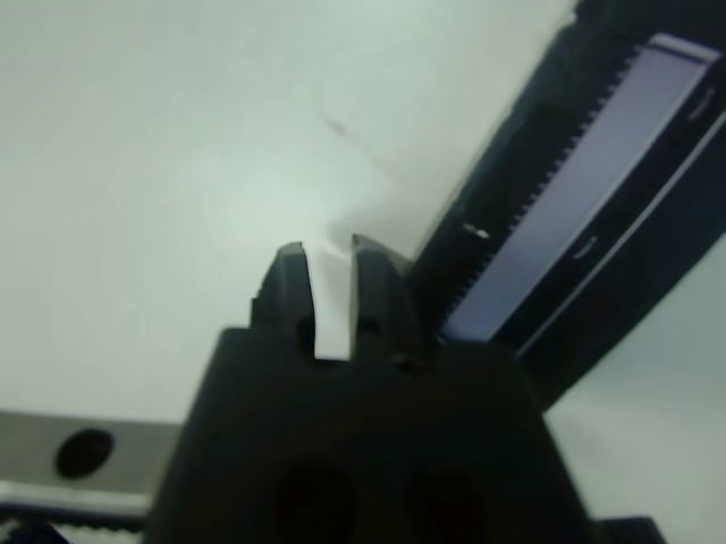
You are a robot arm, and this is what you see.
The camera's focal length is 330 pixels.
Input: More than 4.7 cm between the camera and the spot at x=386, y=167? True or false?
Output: True
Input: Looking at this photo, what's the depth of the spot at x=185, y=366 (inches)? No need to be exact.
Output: 7
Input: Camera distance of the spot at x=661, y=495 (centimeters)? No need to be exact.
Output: 13
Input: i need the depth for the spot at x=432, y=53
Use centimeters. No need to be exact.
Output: 10
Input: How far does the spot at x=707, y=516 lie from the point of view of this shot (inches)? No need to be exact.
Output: 5
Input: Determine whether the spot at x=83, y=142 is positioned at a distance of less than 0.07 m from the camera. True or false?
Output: False
